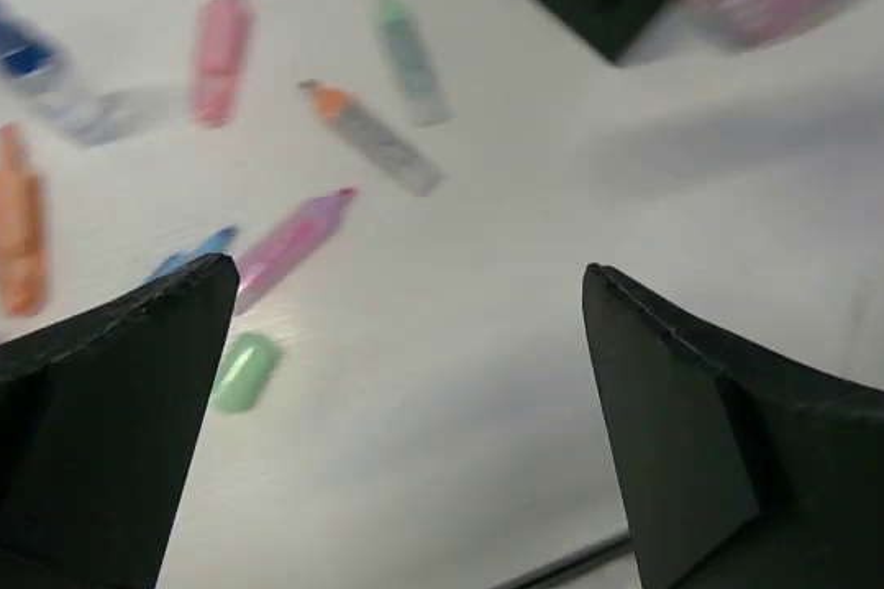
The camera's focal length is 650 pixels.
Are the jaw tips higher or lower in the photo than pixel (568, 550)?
The jaw tips are higher in the photo.

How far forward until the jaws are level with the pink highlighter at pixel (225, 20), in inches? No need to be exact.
Around 11 in forward.

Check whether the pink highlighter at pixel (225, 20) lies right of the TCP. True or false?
False.

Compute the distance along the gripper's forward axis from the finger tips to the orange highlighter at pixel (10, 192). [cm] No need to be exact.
Approximately 15 cm.

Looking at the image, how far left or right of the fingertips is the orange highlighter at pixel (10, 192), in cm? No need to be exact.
From here, 23 cm to the left.

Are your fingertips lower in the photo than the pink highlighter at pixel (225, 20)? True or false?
True.

